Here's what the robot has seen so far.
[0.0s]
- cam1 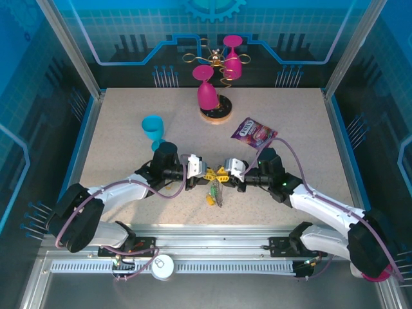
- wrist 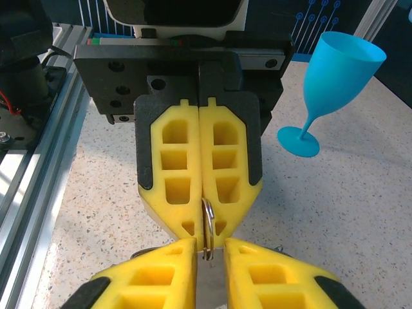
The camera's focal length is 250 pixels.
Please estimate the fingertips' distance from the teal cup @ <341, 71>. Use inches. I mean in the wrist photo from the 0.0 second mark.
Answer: approx. 11.6 in
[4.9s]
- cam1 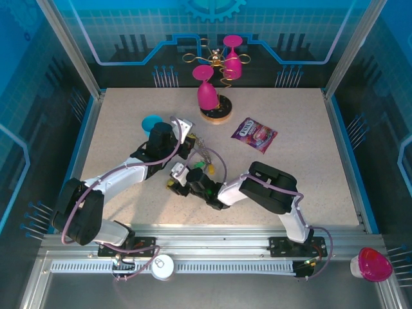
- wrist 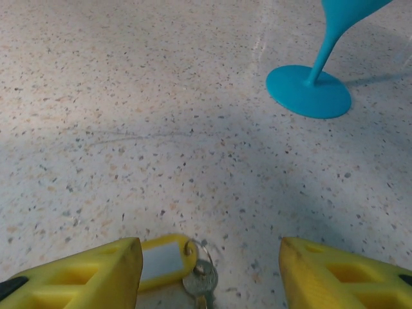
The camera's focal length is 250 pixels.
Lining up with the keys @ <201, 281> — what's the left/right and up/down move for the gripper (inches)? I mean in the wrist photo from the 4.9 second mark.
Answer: 0.2 in left, 1.2 in down
